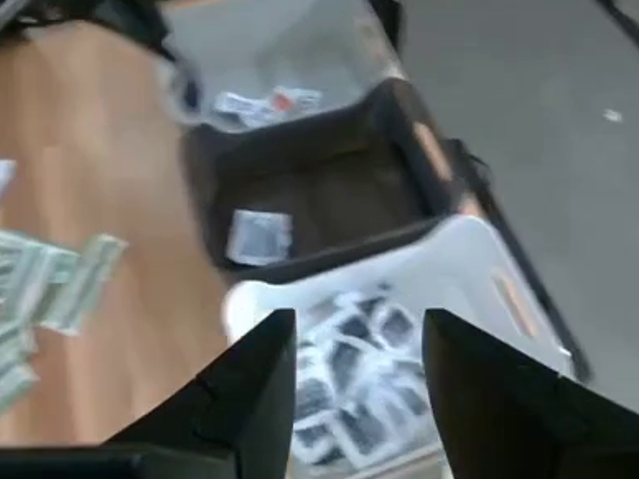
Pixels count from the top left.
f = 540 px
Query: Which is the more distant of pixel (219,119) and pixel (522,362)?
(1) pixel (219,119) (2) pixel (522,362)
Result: 1
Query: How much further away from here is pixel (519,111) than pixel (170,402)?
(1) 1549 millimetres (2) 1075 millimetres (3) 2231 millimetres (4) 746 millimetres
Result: 1
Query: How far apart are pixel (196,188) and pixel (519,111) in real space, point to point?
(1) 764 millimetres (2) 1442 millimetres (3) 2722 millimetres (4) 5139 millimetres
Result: 2
